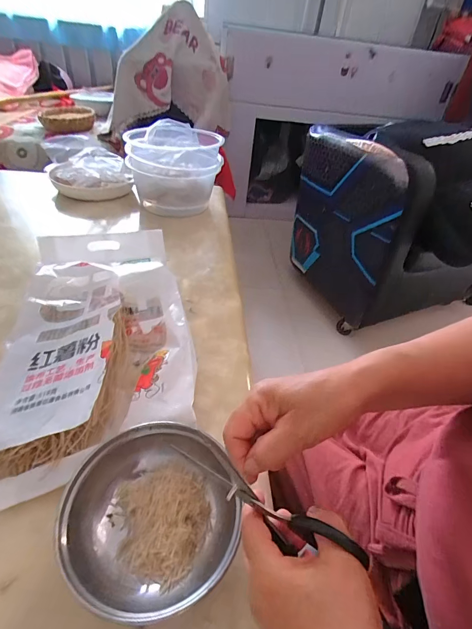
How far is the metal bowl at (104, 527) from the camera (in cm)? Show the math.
Edge pixels: (151, 422), (151, 624)
Actual size ~ 18.5 cm
Size in pixels = 624 - 422 = 202 px
Focal length ~ 340 px
Distance from the camera = focal length * actual size / size in pixels = 340 * 18.5 / 202 = 31.1 cm
